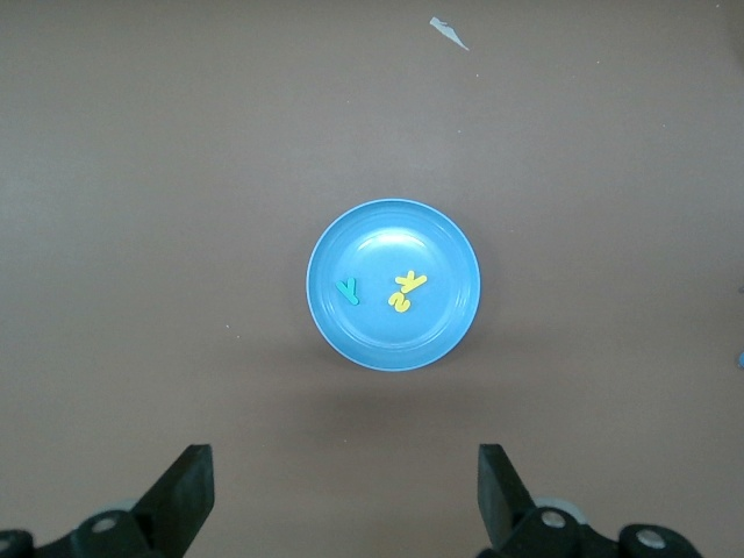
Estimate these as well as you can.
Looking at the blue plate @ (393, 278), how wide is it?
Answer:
0.196 meters.
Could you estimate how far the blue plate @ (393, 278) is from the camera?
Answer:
0.530 meters.
